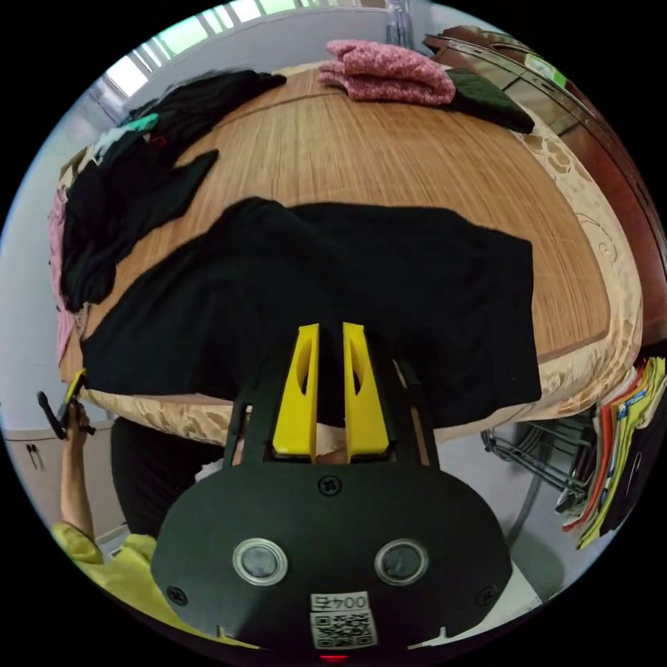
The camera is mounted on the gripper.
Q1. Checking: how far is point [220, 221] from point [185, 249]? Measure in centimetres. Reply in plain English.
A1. Point [220, 221] and point [185, 249] are 9.1 cm apart.

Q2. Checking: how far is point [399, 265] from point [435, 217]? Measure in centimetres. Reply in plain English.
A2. Point [399, 265] and point [435, 217] are 9.2 cm apart.

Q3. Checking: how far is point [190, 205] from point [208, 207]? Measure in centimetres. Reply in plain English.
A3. Point [190, 205] and point [208, 207] are 8.2 cm apart.

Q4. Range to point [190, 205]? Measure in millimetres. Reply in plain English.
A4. The camera is separated from point [190, 205] by 318 mm.

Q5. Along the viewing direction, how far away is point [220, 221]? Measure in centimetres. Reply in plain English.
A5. Looking through the camera, point [220, 221] is about 24.1 cm away.

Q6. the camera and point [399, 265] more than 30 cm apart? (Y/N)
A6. N

